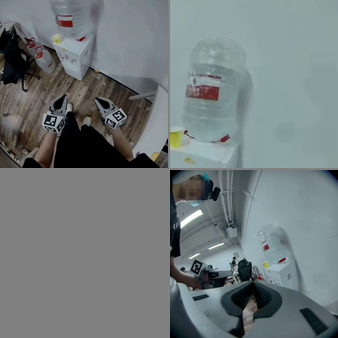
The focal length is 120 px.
(1) Estimate the camera's range to the dispenser at pixel 197,167.
(1) 17.4 centimetres (2) 37.8 centimetres
Solution: 2
(2) For this image, determine the depth of the surface at 226,88.
(1) 94.4 centimetres (2) 52.2 centimetres
Solution: 2
(3) The surface at 260,15 vs the surface at 272,128: how much deeper into the scene is the first?
(1) 15.2 centimetres (2) 26.2 centimetres
Solution: 1
(4) depth of the surface at 277,7
(1) 83.9 centimetres (2) 39.3 centimetres
Solution: 1
(5) Compare the surface at 243,91 with the surface at 221,47: which one is closer to the camera?
(1) the surface at 243,91 (2) the surface at 221,47
Solution: 2
(6) Is the surface at 260,161 in excess of 110 centimetres from the lens?
(1) No (2) Yes
Solution: 1
(7) Measure how far the surface at 260,161 and the surface at 226,88 are from each other.
(1) 88.6 centimetres (2) 48.9 centimetres (3) 27.0 centimetres
Solution: 2
